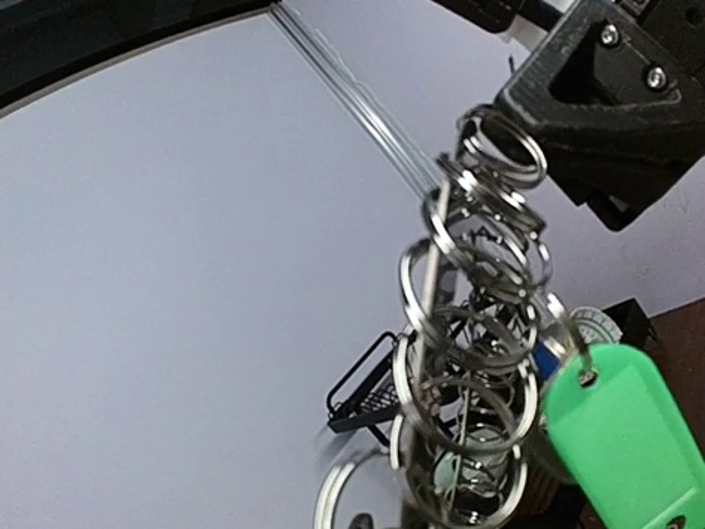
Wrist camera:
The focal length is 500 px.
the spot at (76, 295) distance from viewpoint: 0.64m
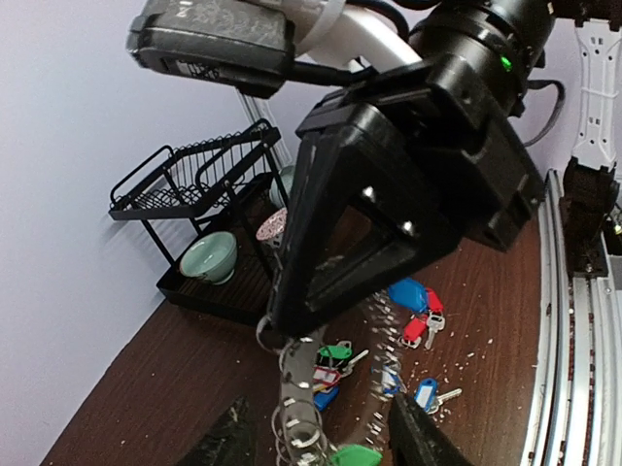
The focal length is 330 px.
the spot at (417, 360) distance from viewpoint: 0.39m
